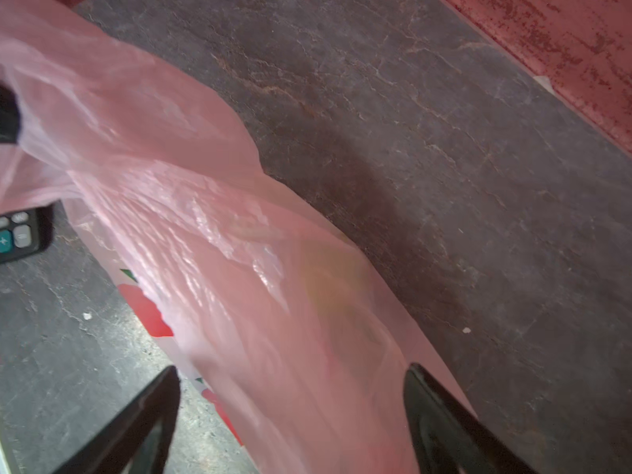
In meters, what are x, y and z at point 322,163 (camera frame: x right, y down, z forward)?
(0.005, -0.084, 0.323)

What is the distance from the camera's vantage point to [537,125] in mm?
353

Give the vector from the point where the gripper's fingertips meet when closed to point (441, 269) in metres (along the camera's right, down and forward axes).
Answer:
(0.144, -0.015, 0.208)

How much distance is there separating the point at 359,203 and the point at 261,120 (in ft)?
0.522

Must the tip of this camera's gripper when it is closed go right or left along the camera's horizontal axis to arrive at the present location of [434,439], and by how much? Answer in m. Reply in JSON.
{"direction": "right", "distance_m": 0.046}

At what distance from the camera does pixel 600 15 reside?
31.5cm

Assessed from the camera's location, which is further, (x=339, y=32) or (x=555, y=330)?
(x=339, y=32)

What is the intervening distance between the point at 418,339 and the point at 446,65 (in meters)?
0.326

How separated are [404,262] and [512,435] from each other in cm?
17.2

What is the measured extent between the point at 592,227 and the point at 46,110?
459 mm

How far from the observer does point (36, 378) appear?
24.8cm

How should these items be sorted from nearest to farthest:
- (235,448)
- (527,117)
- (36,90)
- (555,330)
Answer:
(36,90) < (235,448) < (555,330) < (527,117)

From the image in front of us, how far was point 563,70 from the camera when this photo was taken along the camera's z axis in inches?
14.49

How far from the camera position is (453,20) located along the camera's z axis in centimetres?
38.6

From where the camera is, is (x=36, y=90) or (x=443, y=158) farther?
(x=443, y=158)

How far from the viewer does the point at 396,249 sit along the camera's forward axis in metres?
0.305

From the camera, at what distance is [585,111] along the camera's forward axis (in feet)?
1.187

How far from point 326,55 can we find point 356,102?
0.081 metres

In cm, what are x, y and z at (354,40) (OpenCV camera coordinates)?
(5.1, -25.5, 36.9)

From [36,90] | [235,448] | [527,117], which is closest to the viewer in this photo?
[36,90]

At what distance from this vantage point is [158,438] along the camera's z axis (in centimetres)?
7.9

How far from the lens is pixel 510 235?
1.041 feet

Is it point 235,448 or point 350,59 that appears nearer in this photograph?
point 235,448

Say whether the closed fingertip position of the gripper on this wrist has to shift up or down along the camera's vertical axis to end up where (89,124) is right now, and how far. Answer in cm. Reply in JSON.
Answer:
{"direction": "up", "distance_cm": 8.3}

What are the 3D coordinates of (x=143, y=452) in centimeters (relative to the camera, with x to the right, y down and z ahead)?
(-5.1, 6.0, 7.5)

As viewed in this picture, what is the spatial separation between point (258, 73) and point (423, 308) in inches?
13.34

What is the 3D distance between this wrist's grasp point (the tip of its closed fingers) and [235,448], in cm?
22.0
